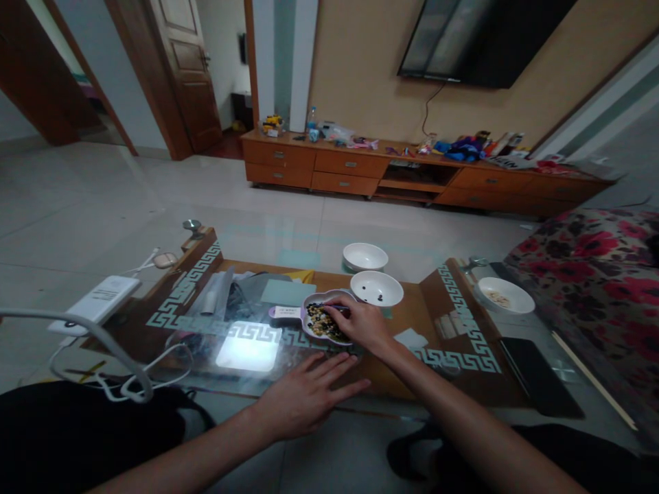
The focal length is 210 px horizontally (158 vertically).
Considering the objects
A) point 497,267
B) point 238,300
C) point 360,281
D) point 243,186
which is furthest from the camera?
point 243,186

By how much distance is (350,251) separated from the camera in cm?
59.0

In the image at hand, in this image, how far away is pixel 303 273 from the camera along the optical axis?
0.911m

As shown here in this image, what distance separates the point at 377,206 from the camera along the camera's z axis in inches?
77.21

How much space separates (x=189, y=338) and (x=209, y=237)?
435mm

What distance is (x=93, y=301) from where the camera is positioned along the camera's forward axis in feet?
1.191

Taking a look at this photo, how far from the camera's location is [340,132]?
1.564m

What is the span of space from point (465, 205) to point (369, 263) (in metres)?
1.839

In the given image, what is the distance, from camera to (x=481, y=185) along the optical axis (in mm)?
1797

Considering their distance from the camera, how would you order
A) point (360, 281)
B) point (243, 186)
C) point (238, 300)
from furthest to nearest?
1. point (243, 186)
2. point (238, 300)
3. point (360, 281)

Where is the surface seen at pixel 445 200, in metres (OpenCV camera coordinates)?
(0.973, -0.523, 1.932)

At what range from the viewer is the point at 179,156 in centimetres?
212.9

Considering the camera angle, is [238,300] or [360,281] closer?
[360,281]

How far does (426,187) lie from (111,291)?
6.764 feet

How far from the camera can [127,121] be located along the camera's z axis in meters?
1.784

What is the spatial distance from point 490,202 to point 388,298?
201.2 centimetres

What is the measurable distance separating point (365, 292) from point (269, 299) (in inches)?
9.06

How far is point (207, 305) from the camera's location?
729 mm

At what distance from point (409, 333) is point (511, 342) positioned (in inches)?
15.90

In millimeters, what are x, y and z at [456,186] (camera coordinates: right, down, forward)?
(996, -632, 1810)

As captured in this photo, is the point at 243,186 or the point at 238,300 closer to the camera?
the point at 238,300

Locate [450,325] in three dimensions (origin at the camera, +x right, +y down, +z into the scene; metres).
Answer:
(0.438, 0.384, 0.830)
